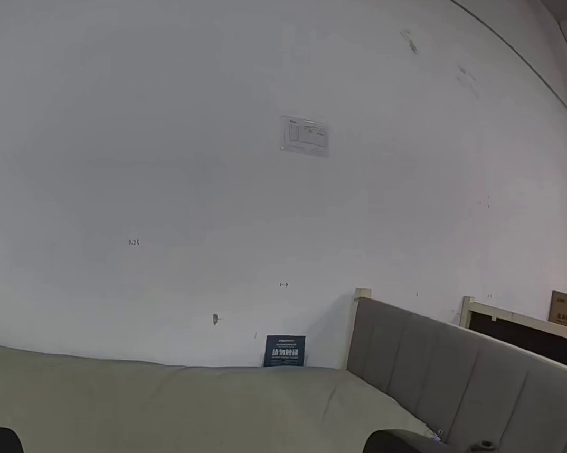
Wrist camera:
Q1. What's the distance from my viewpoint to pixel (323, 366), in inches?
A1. 49.5 inches.

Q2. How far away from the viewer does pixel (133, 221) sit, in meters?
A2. 1.033 meters.

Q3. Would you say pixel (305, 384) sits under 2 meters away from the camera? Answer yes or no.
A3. Yes.

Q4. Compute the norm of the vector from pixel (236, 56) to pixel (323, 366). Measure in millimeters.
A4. 1431 millimeters.

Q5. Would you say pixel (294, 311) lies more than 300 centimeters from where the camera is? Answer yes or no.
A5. No.

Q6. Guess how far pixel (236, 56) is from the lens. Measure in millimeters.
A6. 1225 millimeters.

